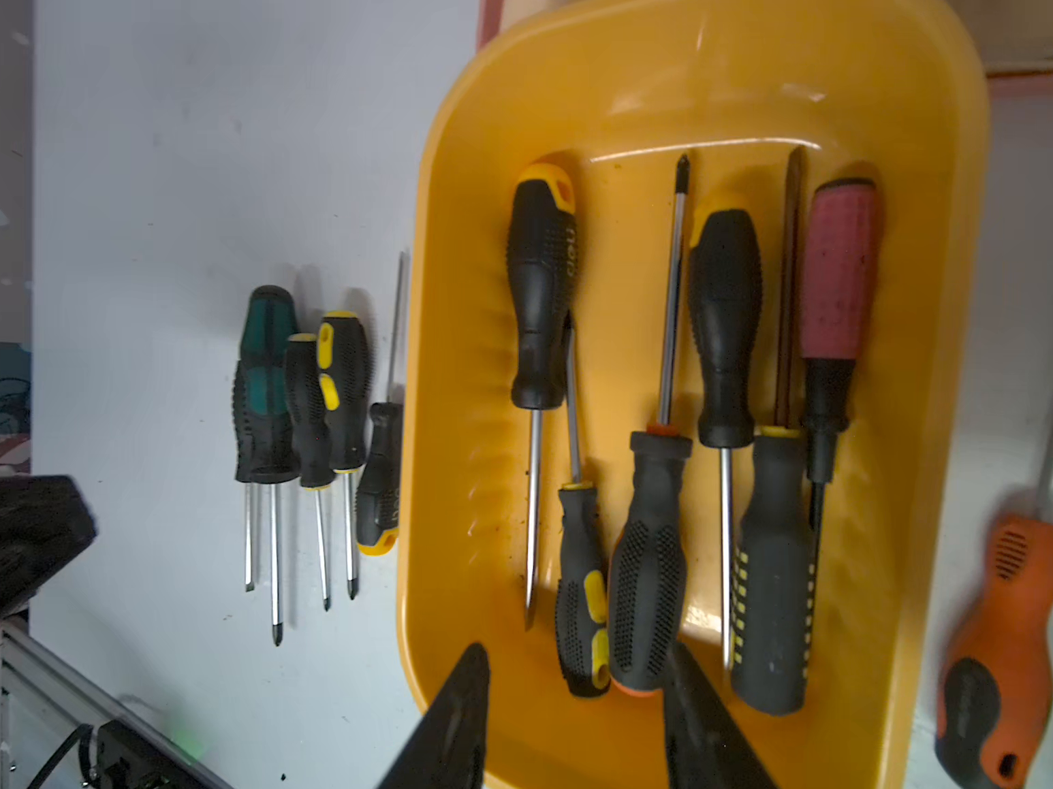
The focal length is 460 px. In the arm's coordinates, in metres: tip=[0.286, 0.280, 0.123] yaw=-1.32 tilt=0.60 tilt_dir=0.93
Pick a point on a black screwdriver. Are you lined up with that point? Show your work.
Black screwdriver: at (724, 253)
Going straight down, the gripper lands at: (660, 548)
Gap right in the image ≈ 0.022 m
Gap up in the image ≈ 0.101 m
Image right, in the arm's axes = (cos(yaw), sin(yaw)) = (cos(-1.32), sin(-1.32)) = (0.248, -0.969)
Image up, in the arm's axes = (-sin(yaw), cos(yaw)) = (0.969, 0.248)
Move = gap right * image right + gap up * image up = 0.022 * (0.248, -0.969) + 0.101 * (0.969, 0.248) = (0.103, 0.004) m
Target = tip + move = (0.286, 0.280) + (0.103, 0.004) = (0.389, 0.284) m
Length of the move = sqrt(0.103^2 + 0.004^2) = 0.103 m
Lined up (within 0.02 m)? 0.103 >= 0.02, so no
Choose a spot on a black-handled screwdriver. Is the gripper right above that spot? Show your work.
Black-handled screwdriver: at (583, 597)
Going straight down, the gripper lands at: (660, 548)
Gap right in the image ≈ -0.033 m
Gap up in the image ≈ -0.024 m
Image right, in the arm's axes = (cos(yaw), sin(yaw)) = (cos(-1.32), sin(-1.32)) = (0.248, -0.969)
Image up, in the arm's axes = (-sin(yaw), cos(yaw)) = (0.969, 0.248)
Move = gap right * image right + gap up * image up = -0.033 * (0.248, -0.969) + (-0.024) * (0.969, 0.248) = (-0.031, 0.026) m
Target = tip + move = (0.286, 0.280) + (-0.031, 0.026) = (0.255, 0.306) m
Length of the move = sqrt((-0.031)^2 + 0.026^2) = 0.040 m
Lined up (within 0.02 m)? 0.040 >= 0.02, so no
